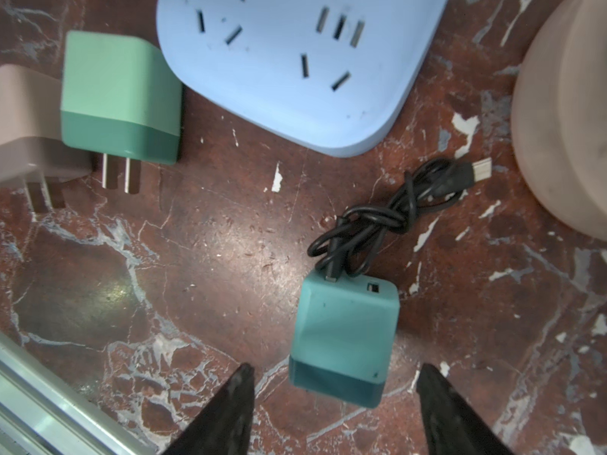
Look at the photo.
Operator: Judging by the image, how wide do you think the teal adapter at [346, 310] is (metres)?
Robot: approximately 0.039 m
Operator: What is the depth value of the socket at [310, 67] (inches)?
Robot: approximately 3.4 in
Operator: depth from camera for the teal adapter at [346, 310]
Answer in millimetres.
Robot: approximately 100 mm
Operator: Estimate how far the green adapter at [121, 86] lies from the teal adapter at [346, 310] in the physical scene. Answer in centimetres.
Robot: approximately 12.5 cm
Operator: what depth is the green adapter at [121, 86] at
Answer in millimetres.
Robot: approximately 105 mm
